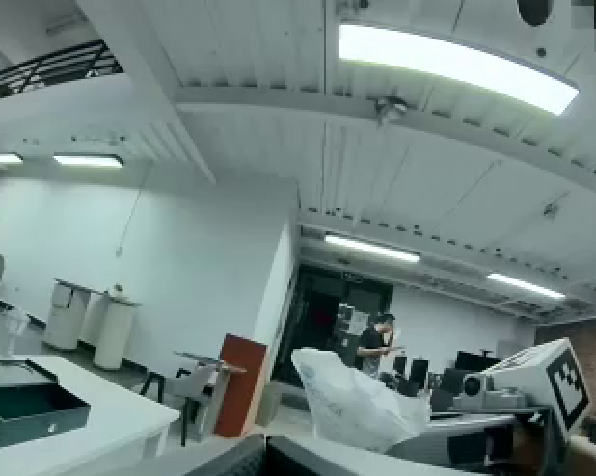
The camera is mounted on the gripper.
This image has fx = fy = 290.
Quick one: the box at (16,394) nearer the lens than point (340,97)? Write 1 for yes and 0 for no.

1

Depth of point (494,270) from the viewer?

About 3.80 metres

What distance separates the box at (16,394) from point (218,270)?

About 2.68 metres

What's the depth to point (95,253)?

About 3.08 metres

